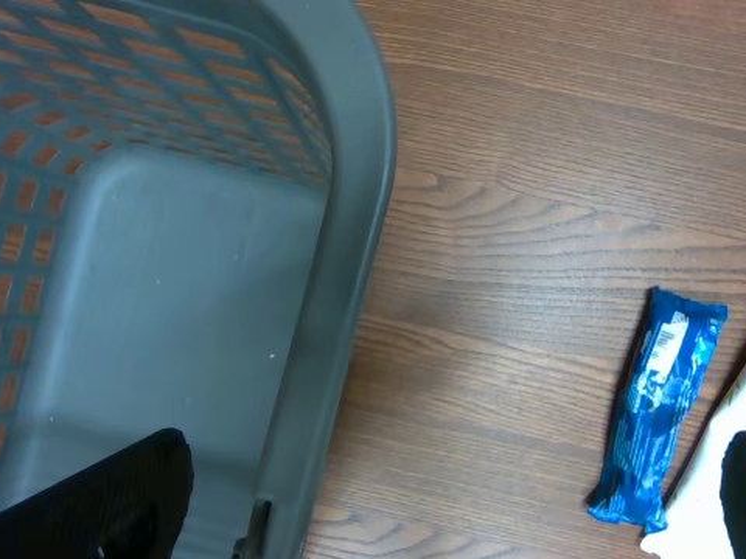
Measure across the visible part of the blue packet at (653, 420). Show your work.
True size ≈ 17.8 cm
Opposite edges: (624, 521), (689, 300)
Apparent size = √((689 − 624)² + (521 − 300)²) = 230 px
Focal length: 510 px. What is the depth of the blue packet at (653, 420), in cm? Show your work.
Distance = focal length × true size ÷ apparent size = 510 × 17.8 ÷ 230 = 39.5 cm
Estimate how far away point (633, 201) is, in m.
0.414
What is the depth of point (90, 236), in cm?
40.9
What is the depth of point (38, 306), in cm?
38.6
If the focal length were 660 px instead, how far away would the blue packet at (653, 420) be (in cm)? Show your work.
Distance = focal length × true size ÷ apparent size = 660 × 17.8 ÷ 230 = 51.1 cm
